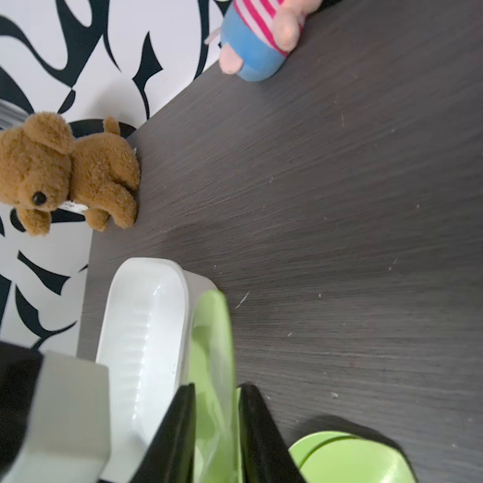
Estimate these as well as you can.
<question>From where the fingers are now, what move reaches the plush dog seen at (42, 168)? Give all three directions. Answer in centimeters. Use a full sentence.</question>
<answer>The three-part move needed to put the fingertips on the plush dog seen at (42, 168) is 26.3 cm to the left, 0.4 cm up and 33.0 cm forward.</answer>
